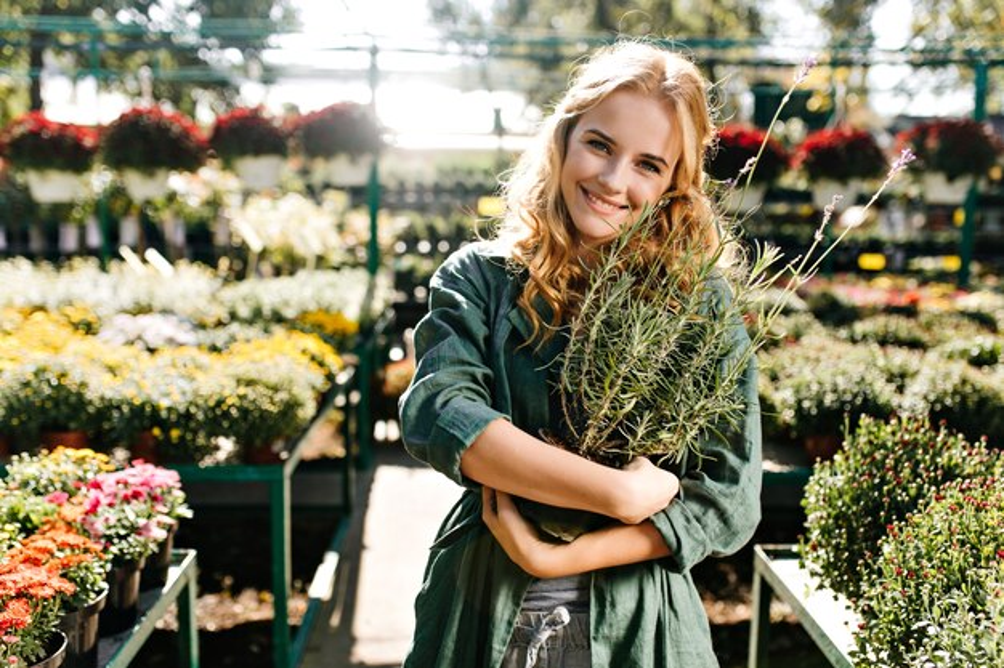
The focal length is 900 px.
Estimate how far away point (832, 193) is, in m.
6.14
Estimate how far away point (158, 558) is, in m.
2.20
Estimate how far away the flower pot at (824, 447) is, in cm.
323.8
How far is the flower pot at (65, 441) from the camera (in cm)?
296.7
